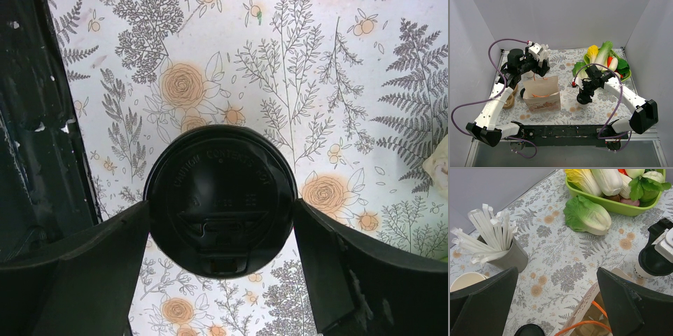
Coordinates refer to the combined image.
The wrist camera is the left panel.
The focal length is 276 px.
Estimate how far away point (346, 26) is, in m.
0.227
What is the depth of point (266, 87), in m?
0.246
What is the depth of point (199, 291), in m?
0.320
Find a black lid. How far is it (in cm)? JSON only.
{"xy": [220, 199], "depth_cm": 15.2}
